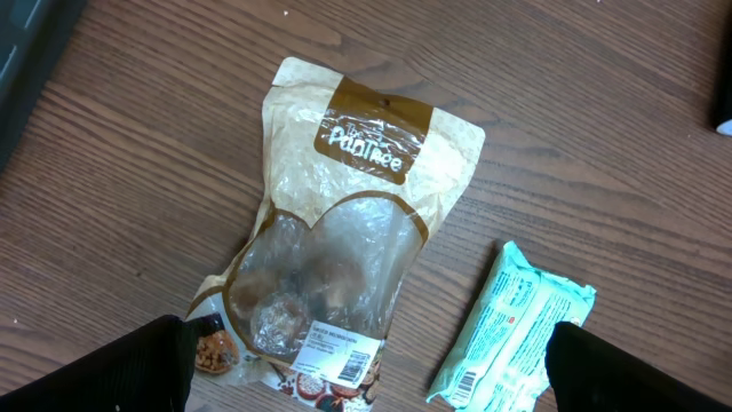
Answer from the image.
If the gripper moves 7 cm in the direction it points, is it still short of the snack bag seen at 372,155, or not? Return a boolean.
true
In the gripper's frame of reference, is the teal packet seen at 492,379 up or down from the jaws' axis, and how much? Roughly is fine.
down by 15 cm
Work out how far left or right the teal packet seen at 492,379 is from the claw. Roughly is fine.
right by 9 cm
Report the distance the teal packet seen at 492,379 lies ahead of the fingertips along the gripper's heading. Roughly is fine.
11 cm
